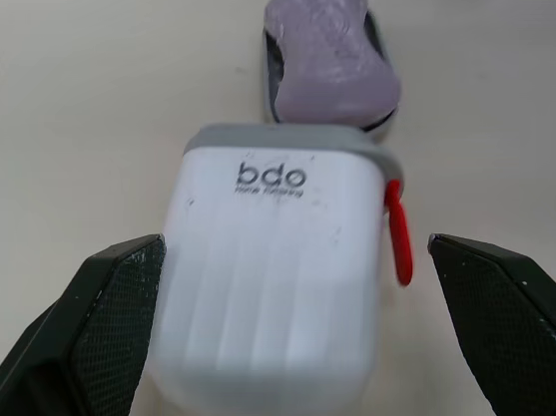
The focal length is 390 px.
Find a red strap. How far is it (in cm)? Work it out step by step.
Pixel: (399, 236)
Opposite edges: (390, 181), (407, 285)
Span in pixels = sqrt((407 - 390)**2 + (285 - 181)**2) = 105 px
Actual span ~ 2.9 cm
Distance = focal length * actual span / span in pixels = 390 * 2.9 / 105 = 10.8 cm
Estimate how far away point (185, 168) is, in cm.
10.6
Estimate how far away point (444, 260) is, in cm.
9.8
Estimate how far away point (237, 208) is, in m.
0.096
